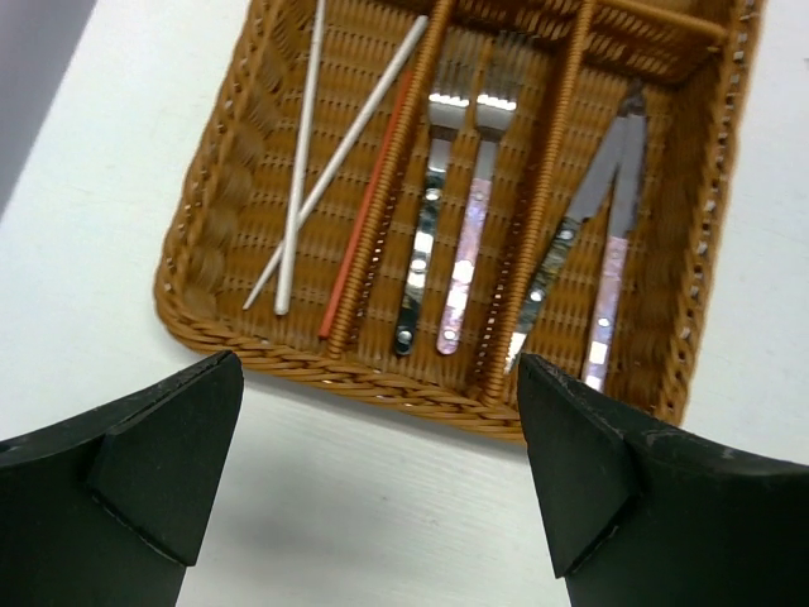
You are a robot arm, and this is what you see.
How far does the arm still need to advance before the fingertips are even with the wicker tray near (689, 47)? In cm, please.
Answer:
Still 24.4 cm.
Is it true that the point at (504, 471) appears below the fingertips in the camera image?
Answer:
Yes.
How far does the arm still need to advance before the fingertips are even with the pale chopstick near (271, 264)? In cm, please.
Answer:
Still 13.8 cm.
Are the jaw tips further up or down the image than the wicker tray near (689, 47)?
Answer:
The jaw tips are further down in the image.
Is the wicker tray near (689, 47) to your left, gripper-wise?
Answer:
No
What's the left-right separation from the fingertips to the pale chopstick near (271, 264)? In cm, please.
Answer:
Around 7.4 cm to the left.
